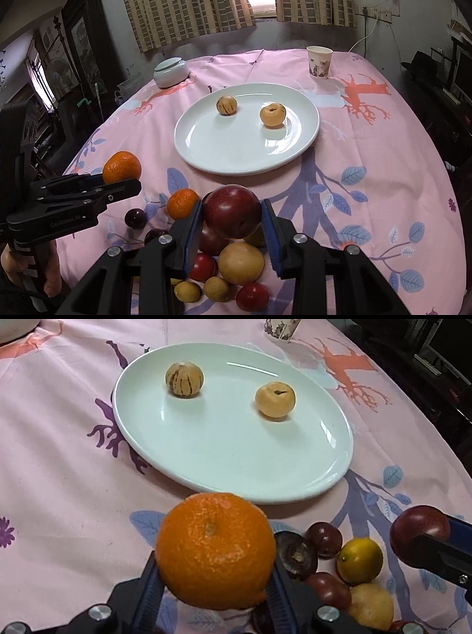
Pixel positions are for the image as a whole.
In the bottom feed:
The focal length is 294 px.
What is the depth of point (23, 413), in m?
0.271
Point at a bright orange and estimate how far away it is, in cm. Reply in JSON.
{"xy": [215, 551], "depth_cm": 9.5}
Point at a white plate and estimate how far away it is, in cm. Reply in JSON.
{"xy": [237, 461], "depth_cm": 27.4}
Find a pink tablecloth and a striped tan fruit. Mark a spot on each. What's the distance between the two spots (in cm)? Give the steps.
Pink tablecloth: at (32, 446), depth: about 24.6 cm
Striped tan fruit: at (184, 381), depth: about 30.1 cm
Gap in the image plane: about 16.4 cm
Depth gap = 30.1 - 24.6 = 5.5 cm
Straight-line distance = sqrt(gap in the image plane^2 + depth gap^2) = sqrt(16.4^2 + 5.5^2) = 17.3 cm
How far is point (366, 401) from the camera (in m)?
0.404
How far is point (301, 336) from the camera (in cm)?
52.5
